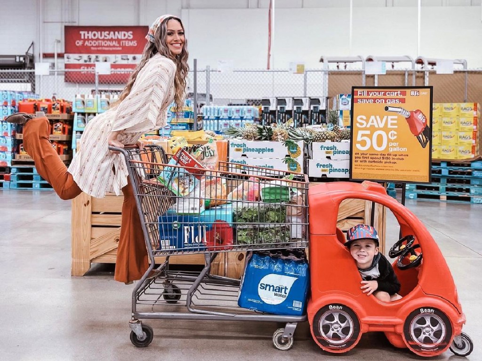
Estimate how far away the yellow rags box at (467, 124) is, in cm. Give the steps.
Edge pixels: (457, 124), (477, 124)
True size ≈ 35.7 cm
Apparent size = 477 - 457 = 20 px
Focal length ≈ 490 px
Depth = focal length · true size / apparent size = 490 · 35.7 / 20 = 874.6 cm
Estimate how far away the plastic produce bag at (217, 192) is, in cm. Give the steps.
Edge pixels: (215, 176), (215, 206)
True size ≈ 16.5 cm
Apparent size = 206 - 176 = 30 px
Depth = focal length · true size / apparent size = 490 · 16.5 / 30 = 269.5 cm
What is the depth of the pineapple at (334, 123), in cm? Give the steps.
Edge pixels: (336, 110), (337, 135)
True size ≈ 27.5 cm
Apparent size = √((337 - 336)² + (135 - 110)²) = 25 px
Depth = focal length · true size / apparent size = 490 · 27.5 / 25 = 539.0 cm
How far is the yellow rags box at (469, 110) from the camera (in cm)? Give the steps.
Edge pixels: (458, 110), (478, 110)
True size ≈ 36.3 cm
Apparent size = 478 - 458 = 20 px
Depth = focal length · true size / apparent size = 490 · 36.3 / 20 = 889.4 cm
